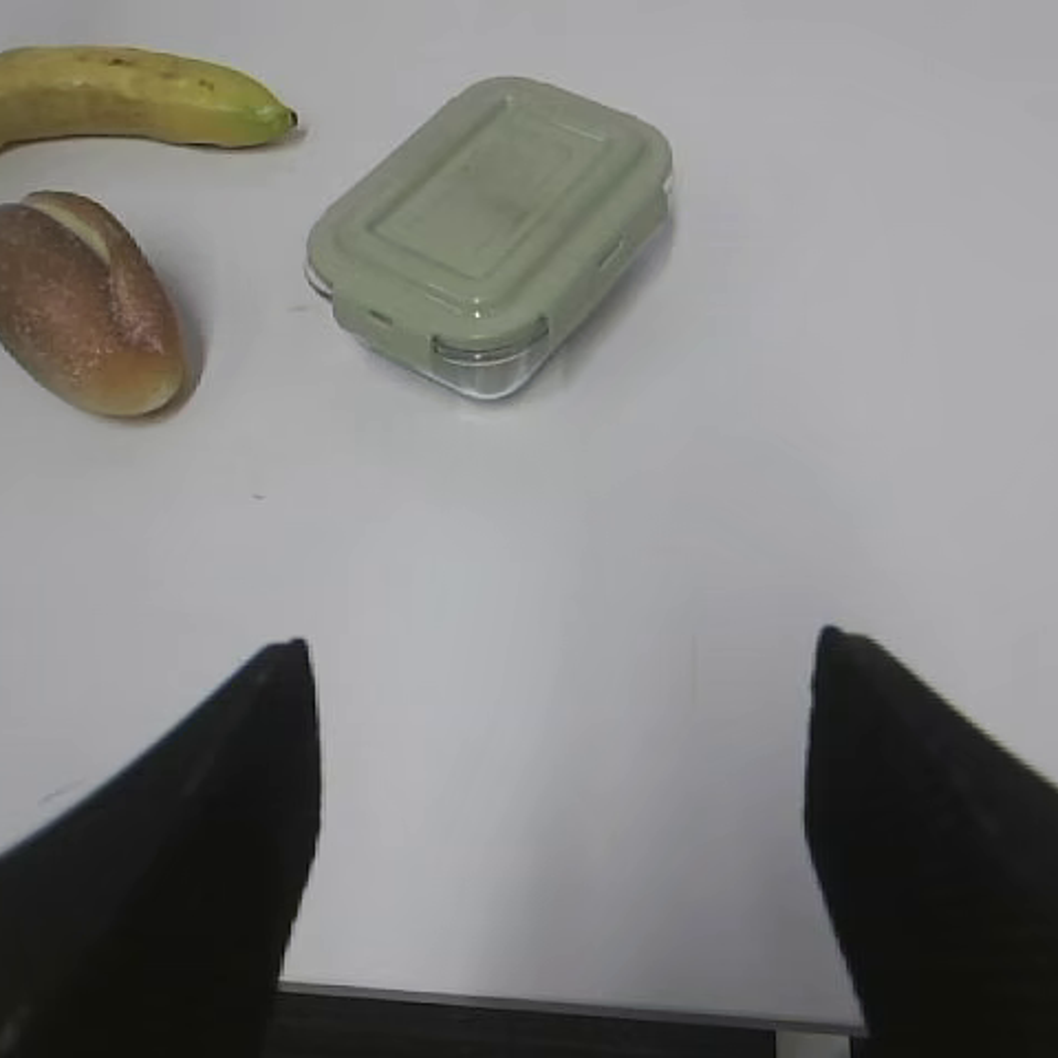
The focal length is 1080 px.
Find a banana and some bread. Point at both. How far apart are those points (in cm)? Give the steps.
Banana: at (25, 93), depth ≈ 50.4 cm
Bread: at (49, 265), depth ≈ 39.6 cm
Offset in the image plane ≈ 11.9 cm
Depth offset = 50.4 - 39.6 = 10.8 cm
Distance = √(offset in the image plane² + depth offset²) = √(11.9² + 10.8²) = 16.1 cm
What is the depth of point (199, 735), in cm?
9.5
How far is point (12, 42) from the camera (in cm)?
57.6
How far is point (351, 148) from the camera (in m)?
0.523
